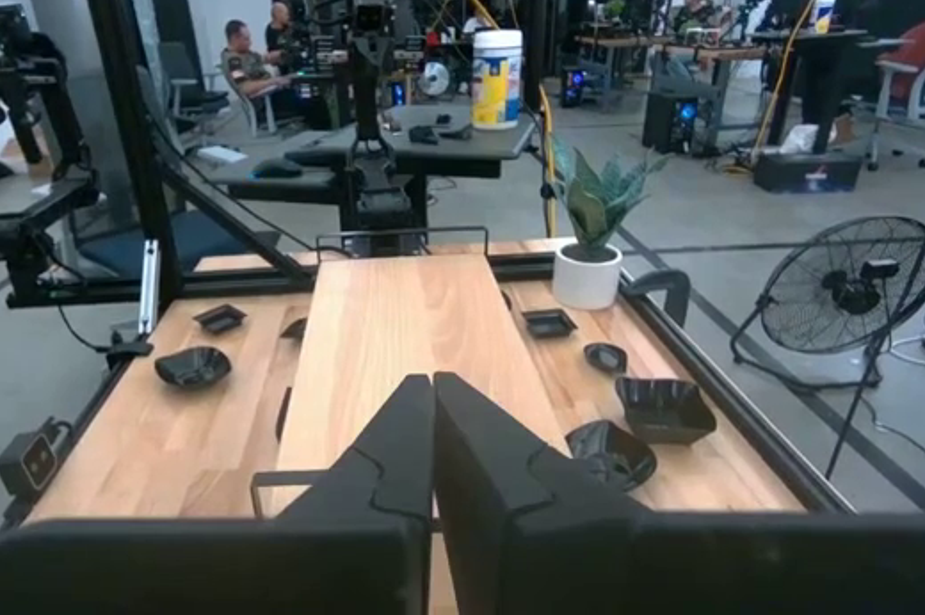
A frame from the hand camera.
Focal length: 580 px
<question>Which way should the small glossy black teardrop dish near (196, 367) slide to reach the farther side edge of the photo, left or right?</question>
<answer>right</answer>
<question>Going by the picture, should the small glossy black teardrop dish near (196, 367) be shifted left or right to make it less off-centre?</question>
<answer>right</answer>
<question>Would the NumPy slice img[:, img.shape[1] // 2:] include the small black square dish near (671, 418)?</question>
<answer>yes</answer>
